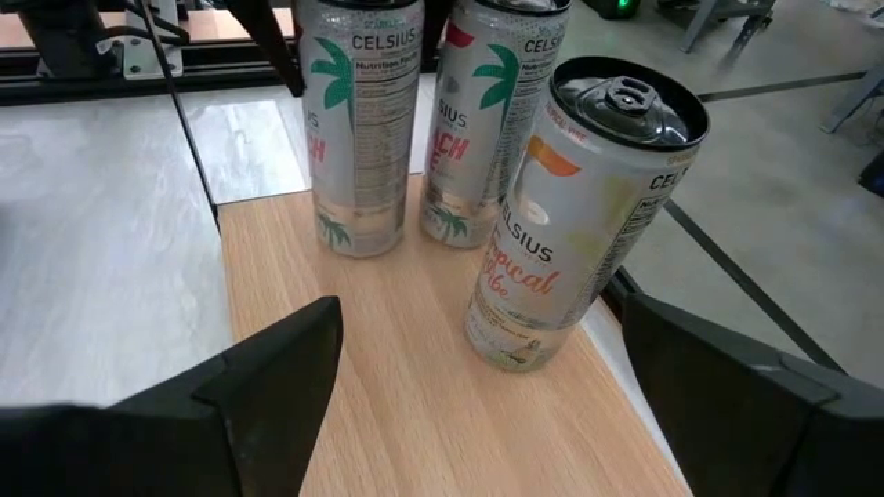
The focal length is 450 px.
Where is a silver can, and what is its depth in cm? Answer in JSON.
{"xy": [361, 39], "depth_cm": 18.5}
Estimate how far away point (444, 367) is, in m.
0.25
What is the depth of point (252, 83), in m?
0.48
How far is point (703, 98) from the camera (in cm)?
237.1
